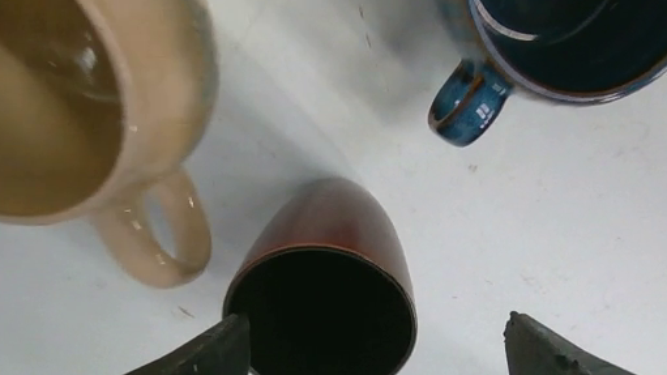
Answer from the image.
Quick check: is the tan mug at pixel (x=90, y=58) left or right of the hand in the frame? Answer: left
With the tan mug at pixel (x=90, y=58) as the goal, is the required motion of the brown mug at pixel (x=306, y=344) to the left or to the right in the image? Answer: left
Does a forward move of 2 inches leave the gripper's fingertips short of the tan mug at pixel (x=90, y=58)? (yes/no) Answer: yes
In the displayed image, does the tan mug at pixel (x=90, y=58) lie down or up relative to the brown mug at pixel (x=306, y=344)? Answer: up
